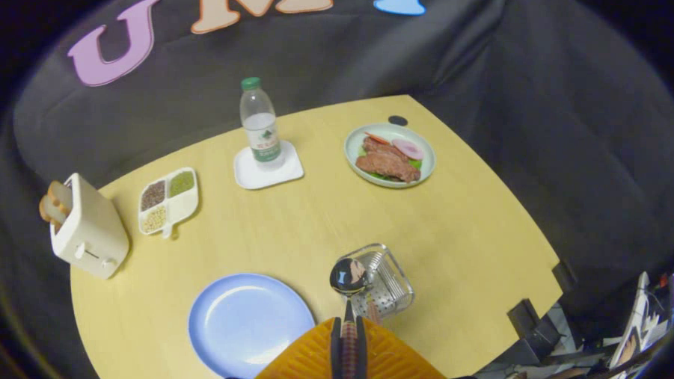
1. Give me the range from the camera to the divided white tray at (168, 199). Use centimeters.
44.4
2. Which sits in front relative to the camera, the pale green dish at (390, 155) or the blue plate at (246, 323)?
blue plate
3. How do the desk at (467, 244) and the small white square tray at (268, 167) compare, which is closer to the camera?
desk
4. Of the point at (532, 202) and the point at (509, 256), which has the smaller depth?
point at (509, 256)
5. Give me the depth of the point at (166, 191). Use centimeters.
45.9
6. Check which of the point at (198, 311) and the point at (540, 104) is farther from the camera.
point at (540, 104)
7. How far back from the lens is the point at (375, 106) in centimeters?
76.5
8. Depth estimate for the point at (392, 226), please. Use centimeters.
44.1
